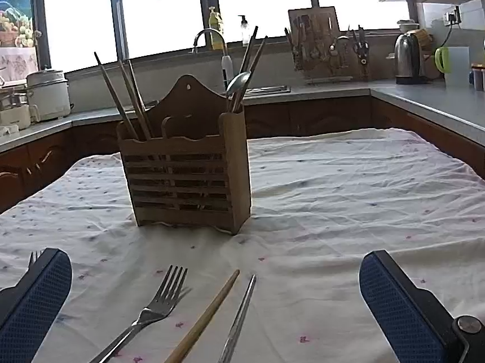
Input: Would a gripper nudging the white flowered cloth at (375, 214) straight to the image's vertical midline push it left or right?
Output: left
Input: Suppose I mirror this picture across its vertical axis. Would the white flowered cloth at (375, 214) then appear on the right or left?
Output: left
